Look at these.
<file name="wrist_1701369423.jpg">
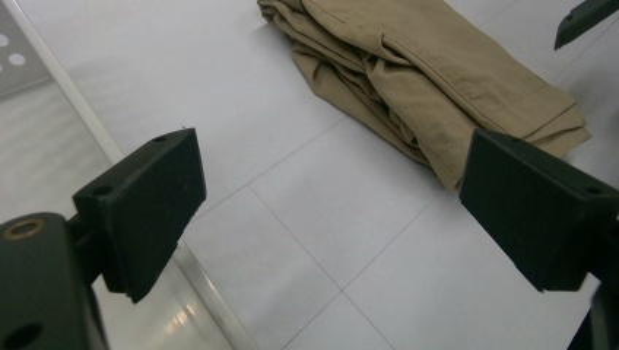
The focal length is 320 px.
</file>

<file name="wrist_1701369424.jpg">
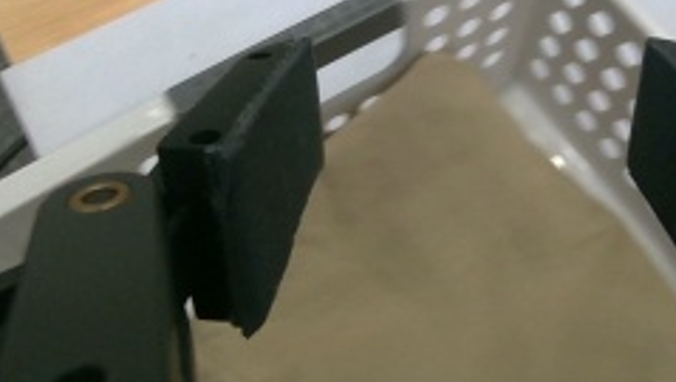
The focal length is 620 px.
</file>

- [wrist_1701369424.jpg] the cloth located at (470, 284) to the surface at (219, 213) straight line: 14.2 centimetres.
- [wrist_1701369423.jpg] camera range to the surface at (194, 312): 16.9 centimetres.
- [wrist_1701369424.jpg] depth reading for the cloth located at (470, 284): 20.8 centimetres.
